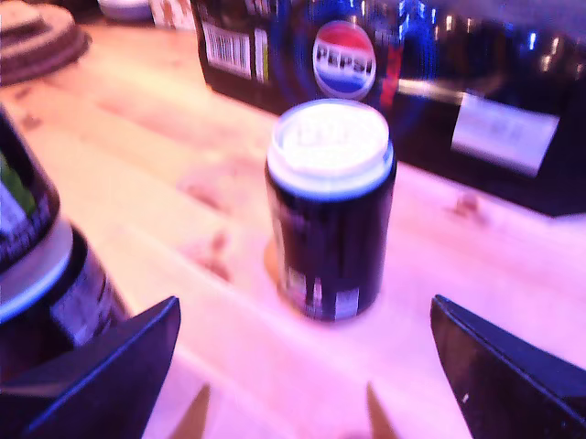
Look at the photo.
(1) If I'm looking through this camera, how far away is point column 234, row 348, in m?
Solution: 0.244m
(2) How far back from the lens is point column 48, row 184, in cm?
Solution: 15.3cm
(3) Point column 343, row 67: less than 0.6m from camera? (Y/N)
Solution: Y
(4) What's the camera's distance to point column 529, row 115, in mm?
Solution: 268mm
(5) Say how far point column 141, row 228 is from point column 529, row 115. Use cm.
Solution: 28.4cm
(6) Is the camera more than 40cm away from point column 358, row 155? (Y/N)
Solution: N
